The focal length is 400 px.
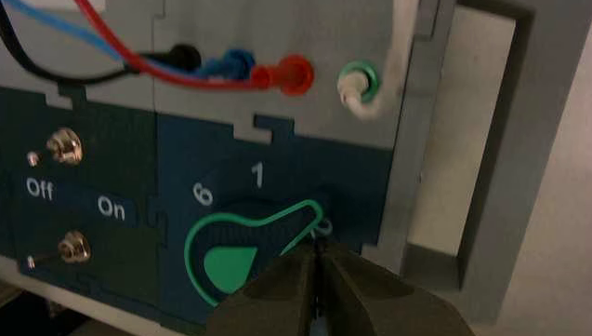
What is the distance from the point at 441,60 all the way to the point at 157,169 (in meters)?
0.123

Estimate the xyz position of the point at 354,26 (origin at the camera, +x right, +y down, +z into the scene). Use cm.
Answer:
(1.9, -4.7, 13.3)

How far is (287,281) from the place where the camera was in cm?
9.9

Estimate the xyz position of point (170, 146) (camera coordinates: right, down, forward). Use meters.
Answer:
(-0.053, -0.009, 0.169)

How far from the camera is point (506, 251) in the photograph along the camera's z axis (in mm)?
134

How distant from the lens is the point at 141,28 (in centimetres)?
15.9

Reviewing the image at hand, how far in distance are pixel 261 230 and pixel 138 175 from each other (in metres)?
0.072

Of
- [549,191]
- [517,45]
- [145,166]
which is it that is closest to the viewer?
[517,45]

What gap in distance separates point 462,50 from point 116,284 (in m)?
0.214

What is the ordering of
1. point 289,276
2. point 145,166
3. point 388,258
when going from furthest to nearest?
1. point 145,166
2. point 388,258
3. point 289,276

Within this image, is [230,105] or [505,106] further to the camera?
[230,105]

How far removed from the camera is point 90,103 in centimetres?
17.7

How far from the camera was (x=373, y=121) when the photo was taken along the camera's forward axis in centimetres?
13.8

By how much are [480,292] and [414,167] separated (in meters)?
0.052

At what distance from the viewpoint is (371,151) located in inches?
5.55

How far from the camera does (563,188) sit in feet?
0.662

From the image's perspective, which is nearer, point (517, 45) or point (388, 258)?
point (517, 45)

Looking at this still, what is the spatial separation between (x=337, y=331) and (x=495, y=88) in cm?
15.4

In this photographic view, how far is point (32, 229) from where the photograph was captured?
212 mm

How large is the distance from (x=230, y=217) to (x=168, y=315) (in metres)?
0.085

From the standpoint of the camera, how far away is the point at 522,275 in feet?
0.720

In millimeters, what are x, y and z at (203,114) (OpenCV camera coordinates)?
(-37, -21, 159)

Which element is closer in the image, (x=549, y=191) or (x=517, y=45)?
(x=517, y=45)
